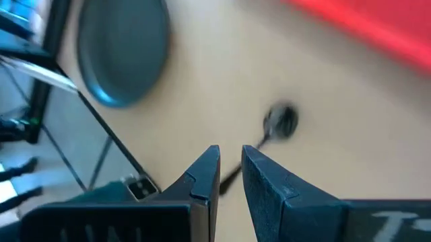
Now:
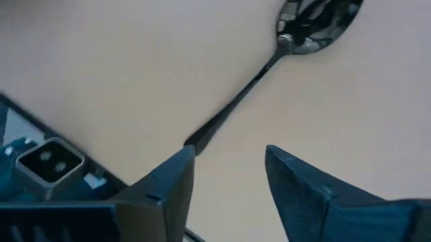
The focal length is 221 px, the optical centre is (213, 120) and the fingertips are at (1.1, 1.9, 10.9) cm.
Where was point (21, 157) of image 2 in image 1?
[129, 184]
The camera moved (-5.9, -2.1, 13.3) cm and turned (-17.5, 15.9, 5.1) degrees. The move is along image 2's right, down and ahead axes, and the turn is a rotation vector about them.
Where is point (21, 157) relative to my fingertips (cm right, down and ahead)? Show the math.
Same point in image 1: (129, 184)
Lens distortion: small
With the camera's turn undone = (129, 184) rotated by (17.5, -15.9, -5.1) degrees = (59, 130)
Disparity in x = 59 - 21 = 38 px
Pixels from centre = 59 - 213 = -154 px
Depth = (focal length · move right - pixels from centre · move ahead) / disparity = (221 · (-5.9) - (-154) · 13.3) / 38 = (-1303.9 - (-2048.2)) / 38 = 744.3 / 38 = 19.6 cm
Right of the camera ≈ -17.3 cm
Down from the camera ≈ 3.4 cm
From the fingertips = (right, down, depth) - fingertips = (-17.3, 3.4, 19.6) - (1.1, 1.9, 10.9) = (-18.4, 1.5, 8.7) cm
If I closed now, would that point be between the fingertips? no
